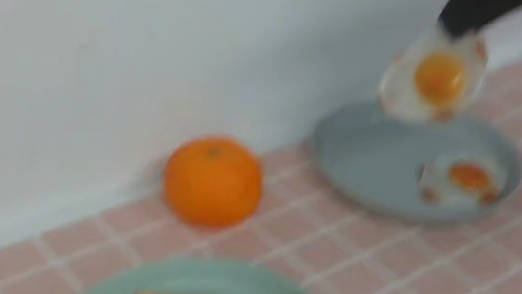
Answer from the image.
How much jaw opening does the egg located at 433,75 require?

6.9cm

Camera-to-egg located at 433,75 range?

61.3cm

